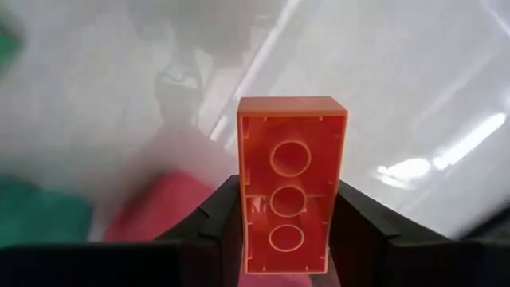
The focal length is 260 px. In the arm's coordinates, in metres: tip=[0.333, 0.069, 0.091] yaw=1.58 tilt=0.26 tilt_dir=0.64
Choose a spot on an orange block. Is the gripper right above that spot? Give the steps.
Orange block: at (291, 202)
Going straight down, the gripper lands at: (280, 186)
Error right in the image: about -0.003 m
Error up in the image: about 0.014 m (measured in the arm's xy plane; from this camera angle, the point appears below the landing spot)
Image right, in the arm's axes = (cos(yaw), sin(yaw)) = (cos(1.58), sin(1.58)) = (-0.009, 1.000)
Image up, in the arm's axes = (-sin(yaw), cos(yaw)) = (-1.000, -0.009)
Move = error right * image right + error up * image up = -0.003 * (-0.009, 1.000) + 0.014 * (-1.000, -0.009) = (-0.014, -0.003) m
New position = tip + move = (0.333, 0.069) + (-0.014, -0.003) = (0.319, 0.066) m
Length of the move = sqrt((-0.014)^2 + (-0.003)^2) = 0.014 m
Lined up (within 0.02 m)? 0.014 < 0.02, so yes
